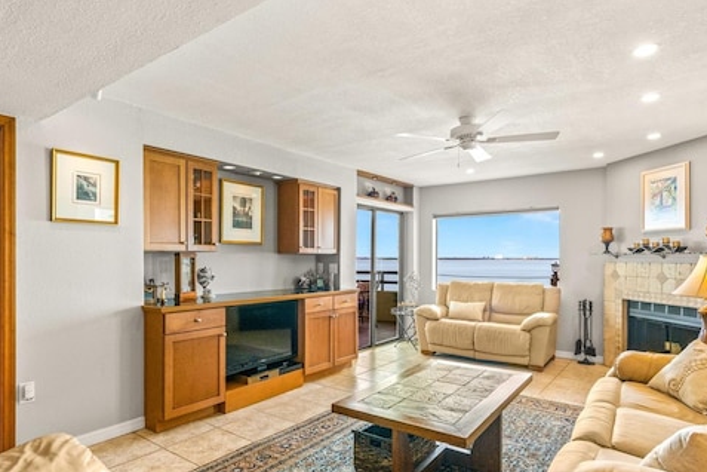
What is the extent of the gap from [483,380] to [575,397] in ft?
6.05

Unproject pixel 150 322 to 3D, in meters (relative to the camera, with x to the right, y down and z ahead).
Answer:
(-1.55, 0.66, 3.29)

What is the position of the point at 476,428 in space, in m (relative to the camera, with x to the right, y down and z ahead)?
(0.59, 0.92, 2.07)

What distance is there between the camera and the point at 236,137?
13.7 feet

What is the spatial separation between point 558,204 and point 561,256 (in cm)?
71

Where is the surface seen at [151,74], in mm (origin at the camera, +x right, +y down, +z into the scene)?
(-1268, -1002, 2821)

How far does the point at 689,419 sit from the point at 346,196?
3.97 metres

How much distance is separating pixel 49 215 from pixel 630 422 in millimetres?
3651

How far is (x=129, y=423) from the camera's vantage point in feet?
10.4

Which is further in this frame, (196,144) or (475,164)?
(475,164)

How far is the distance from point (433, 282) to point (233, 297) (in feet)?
13.0

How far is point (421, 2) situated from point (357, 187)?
163 inches

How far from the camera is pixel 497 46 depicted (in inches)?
99.0

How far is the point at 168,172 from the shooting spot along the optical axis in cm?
364

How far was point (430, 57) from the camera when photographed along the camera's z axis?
262 cm

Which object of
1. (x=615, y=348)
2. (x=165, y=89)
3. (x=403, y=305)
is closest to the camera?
(x=165, y=89)

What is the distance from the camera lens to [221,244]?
437 cm

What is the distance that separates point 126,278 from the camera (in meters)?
3.26

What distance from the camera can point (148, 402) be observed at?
3.25 m

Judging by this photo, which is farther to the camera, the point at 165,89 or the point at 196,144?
the point at 196,144

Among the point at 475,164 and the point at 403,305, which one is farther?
the point at 403,305

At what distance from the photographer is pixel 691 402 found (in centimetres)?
255

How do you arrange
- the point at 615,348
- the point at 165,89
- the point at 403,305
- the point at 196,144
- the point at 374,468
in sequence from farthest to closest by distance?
the point at 403,305
the point at 615,348
the point at 196,144
the point at 165,89
the point at 374,468
